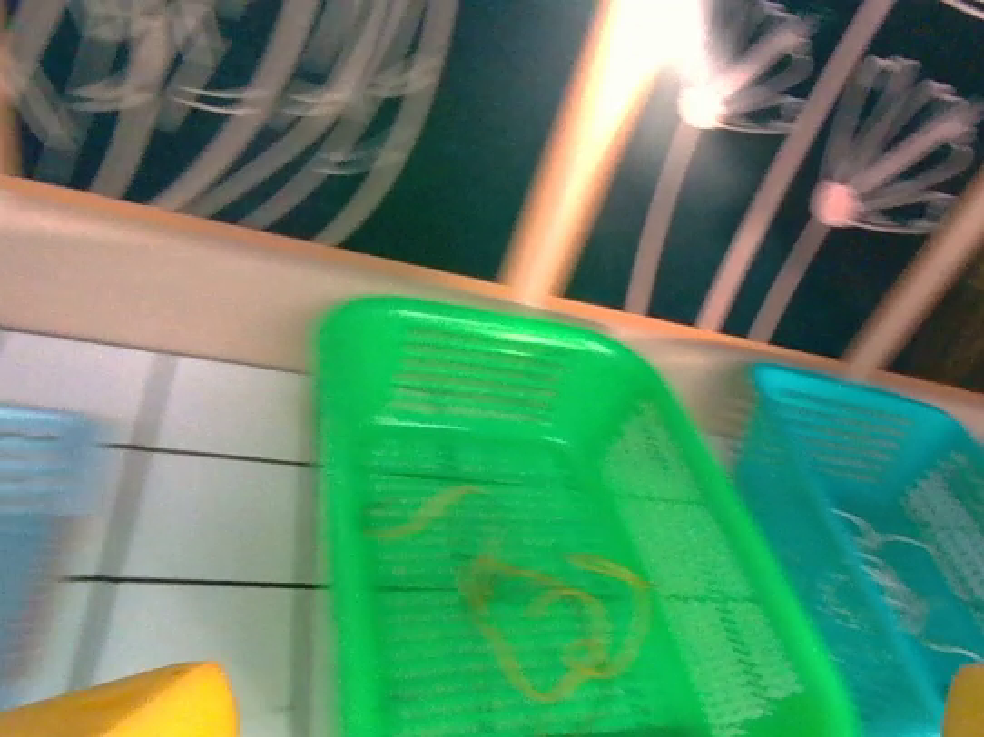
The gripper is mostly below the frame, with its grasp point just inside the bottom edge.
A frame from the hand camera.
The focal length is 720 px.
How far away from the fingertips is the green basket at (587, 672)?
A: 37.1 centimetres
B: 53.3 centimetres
A: 37.1 centimetres
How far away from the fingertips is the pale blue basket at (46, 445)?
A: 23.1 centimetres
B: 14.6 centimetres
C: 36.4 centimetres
C: 36.4 centimetres
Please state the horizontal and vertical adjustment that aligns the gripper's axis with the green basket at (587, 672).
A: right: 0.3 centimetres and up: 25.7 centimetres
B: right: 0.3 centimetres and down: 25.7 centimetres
B: right: 0.3 centimetres and down: 25.7 centimetres
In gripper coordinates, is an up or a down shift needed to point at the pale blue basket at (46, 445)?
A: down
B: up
A: down
